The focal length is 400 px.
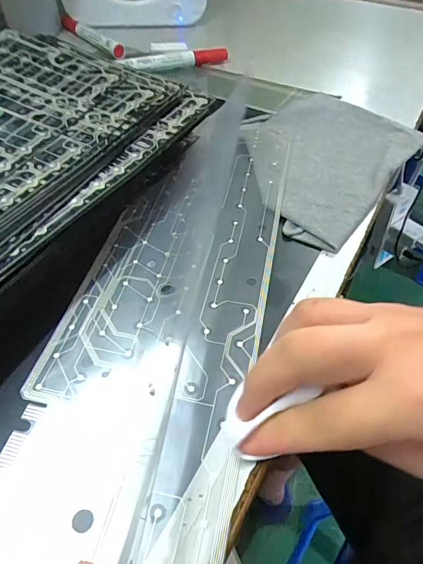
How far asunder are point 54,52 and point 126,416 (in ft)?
0.936

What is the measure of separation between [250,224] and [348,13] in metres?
0.658

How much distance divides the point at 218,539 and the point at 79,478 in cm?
6.5

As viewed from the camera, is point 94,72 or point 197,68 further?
point 197,68

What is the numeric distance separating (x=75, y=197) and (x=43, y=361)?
9.3 centimetres

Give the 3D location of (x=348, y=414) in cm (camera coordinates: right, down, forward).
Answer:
(5.2, 5.1, 15.3)

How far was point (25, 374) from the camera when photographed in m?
0.205

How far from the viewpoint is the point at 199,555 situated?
0.156 metres

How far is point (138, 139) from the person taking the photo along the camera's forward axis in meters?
0.274

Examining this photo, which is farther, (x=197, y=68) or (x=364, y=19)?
(x=364, y=19)

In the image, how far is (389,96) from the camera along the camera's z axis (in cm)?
85.2

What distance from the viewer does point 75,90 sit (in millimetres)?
293

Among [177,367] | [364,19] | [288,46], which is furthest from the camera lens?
[288,46]

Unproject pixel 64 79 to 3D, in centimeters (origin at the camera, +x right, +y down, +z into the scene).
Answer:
(-10.9, -15.0, 29.8)

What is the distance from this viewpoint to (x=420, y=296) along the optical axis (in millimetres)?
1572

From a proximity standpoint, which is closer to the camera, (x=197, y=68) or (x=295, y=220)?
(x=295, y=220)

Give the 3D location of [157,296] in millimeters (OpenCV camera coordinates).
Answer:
(-32, 9, 239)

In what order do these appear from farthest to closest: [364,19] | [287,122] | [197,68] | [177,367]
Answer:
[364,19] → [197,68] → [287,122] → [177,367]

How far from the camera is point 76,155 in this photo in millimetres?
248

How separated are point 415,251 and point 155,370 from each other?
0.829m

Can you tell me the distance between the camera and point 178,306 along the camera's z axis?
236mm

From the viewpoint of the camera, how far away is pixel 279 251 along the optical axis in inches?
10.63
